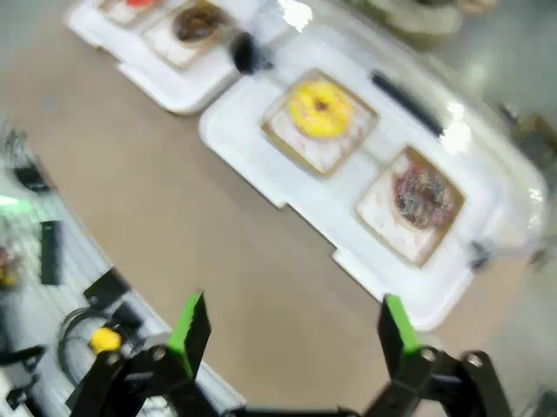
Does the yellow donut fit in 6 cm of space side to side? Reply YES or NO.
NO
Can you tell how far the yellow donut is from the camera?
about 45.4 cm
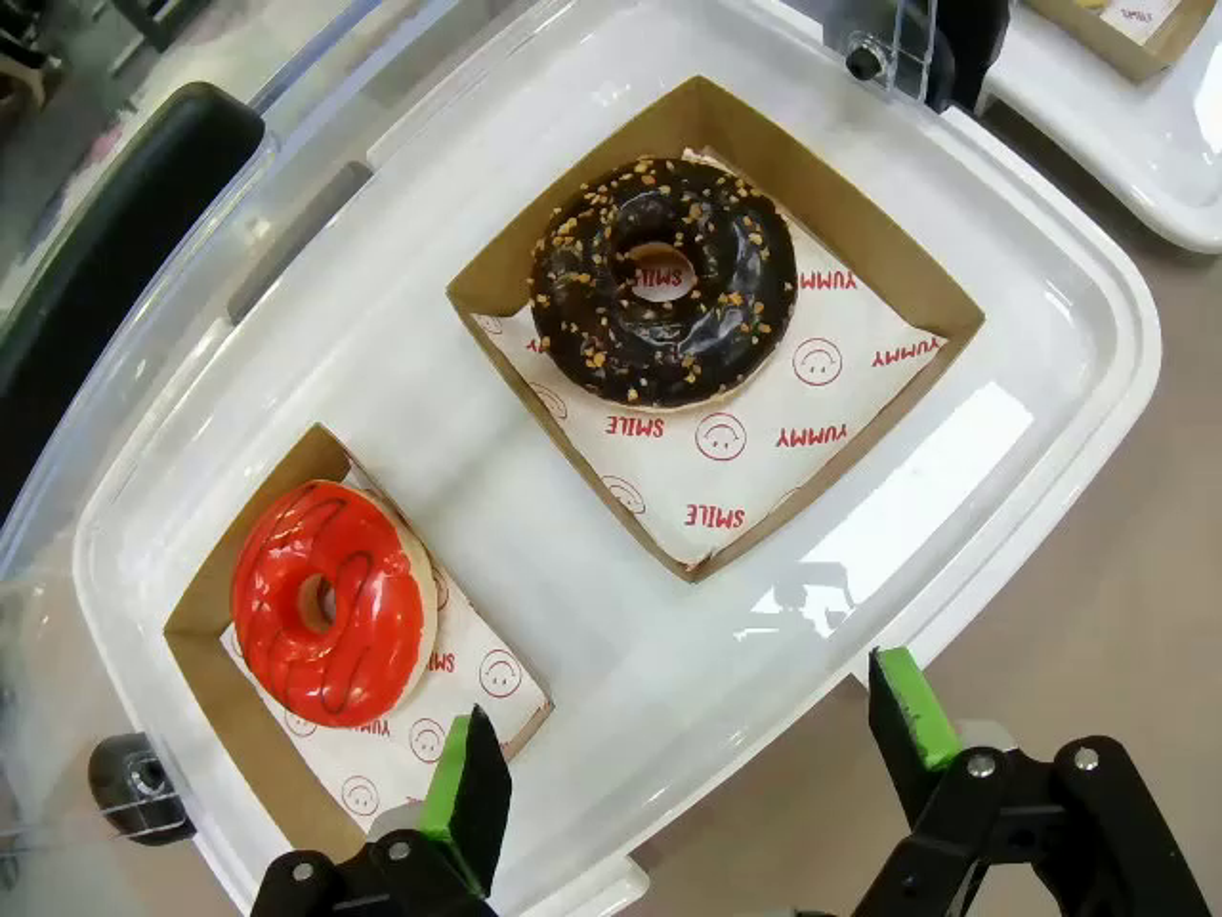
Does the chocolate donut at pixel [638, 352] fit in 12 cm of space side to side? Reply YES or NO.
YES
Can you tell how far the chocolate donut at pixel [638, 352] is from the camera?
about 22.2 cm
